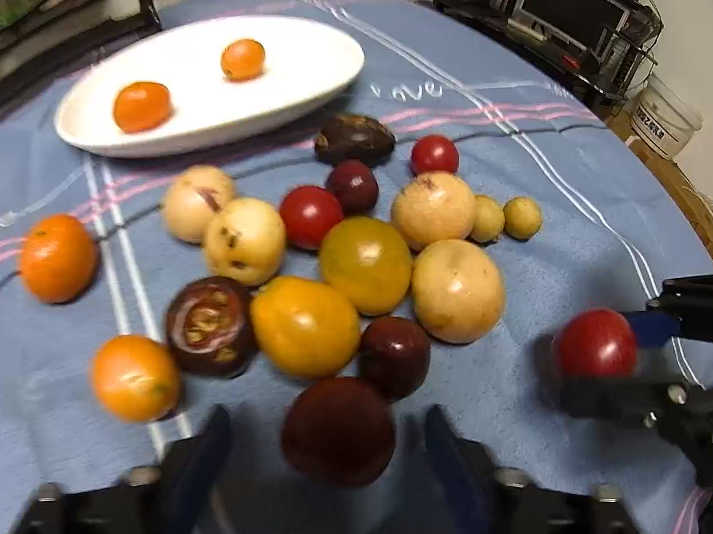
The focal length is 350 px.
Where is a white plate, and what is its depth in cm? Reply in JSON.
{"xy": [312, 60], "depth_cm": 24.5}
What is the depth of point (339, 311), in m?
0.123
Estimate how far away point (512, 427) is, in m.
0.131
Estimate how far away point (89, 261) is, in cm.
14.5
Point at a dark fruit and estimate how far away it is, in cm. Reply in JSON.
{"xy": [337, 429], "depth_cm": 10.0}
